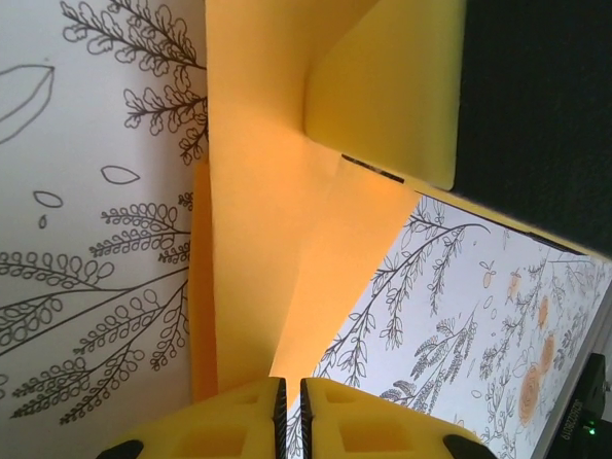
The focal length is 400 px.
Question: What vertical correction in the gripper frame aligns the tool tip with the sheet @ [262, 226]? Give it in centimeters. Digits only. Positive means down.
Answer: -3.5

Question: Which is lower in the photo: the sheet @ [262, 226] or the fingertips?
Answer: the fingertips

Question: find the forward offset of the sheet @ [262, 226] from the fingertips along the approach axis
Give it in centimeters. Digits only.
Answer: 1.7

